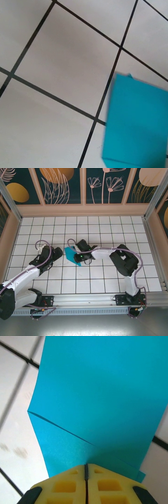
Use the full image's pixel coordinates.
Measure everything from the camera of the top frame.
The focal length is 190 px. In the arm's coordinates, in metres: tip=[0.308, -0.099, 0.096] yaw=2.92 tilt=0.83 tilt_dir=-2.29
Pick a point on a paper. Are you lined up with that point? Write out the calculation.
Paper: at (137, 128)
Going straight down, the gripper lands at: (35, 139)
Error right in the image ≈ 0.124 m
Error up in the image ≈ 0.011 m
Image right, in the arm's axes = (cos(yaw), sin(yaw)) = (cos(2.92), sin(2.92)) = (-0.976, 0.220)
Image up, in the arm's axes = (-sin(yaw), cos(yaw)) = (-0.220, -0.976)
Move = error right · image right + error up · image up = 0.124 · (-0.976, 0.220) + 0.011 · (-0.220, -0.976) = (-0.123, 0.017) m
Target = tip + move = (0.308, -0.099) + (-0.123, 0.017) = (0.185, -0.082) m
Length of the move = √((-0.123)² + 0.017²) = 0.124 m
Lined up (within 0.02 m)? 0.124 ≥ 0.02, so no
